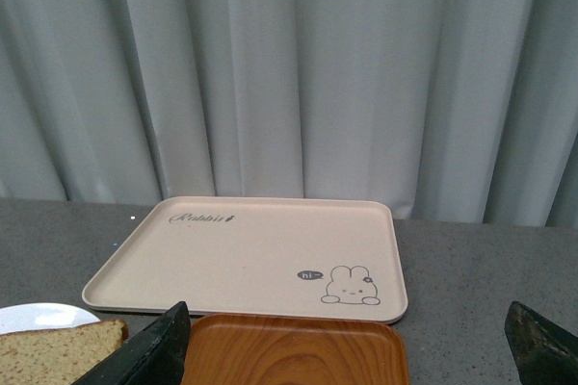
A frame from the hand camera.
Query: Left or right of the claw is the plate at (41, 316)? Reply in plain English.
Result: Left.
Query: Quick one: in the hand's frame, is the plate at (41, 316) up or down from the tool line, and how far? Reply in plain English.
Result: Estimate: 21.7 centimetres down.
